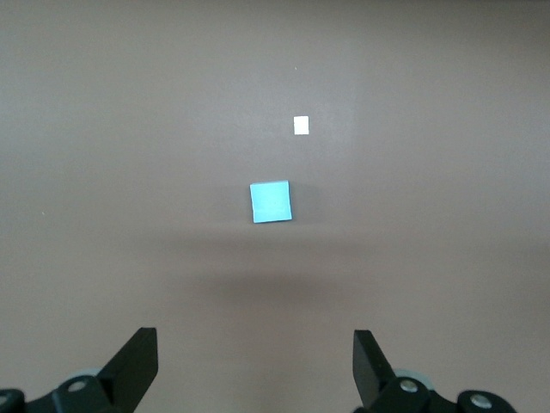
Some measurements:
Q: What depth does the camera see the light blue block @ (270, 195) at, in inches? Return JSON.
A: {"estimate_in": 21.7}
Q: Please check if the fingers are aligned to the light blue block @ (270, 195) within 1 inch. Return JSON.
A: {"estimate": false}
